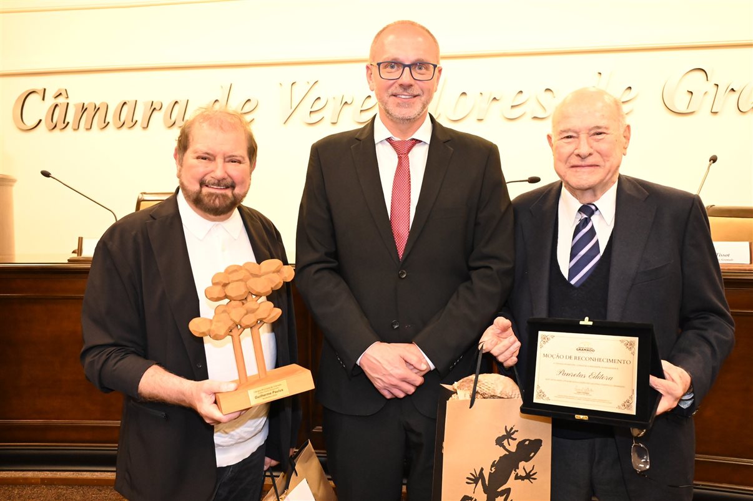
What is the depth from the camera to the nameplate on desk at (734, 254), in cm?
307.2
